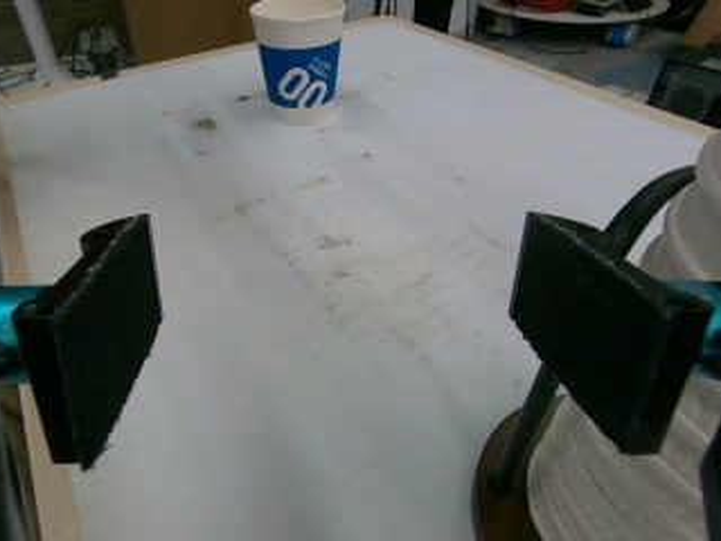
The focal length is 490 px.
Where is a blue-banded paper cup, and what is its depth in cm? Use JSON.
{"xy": [298, 25], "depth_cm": 38.4}
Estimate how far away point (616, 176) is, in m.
0.36
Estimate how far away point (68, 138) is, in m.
0.44
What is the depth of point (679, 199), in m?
0.11
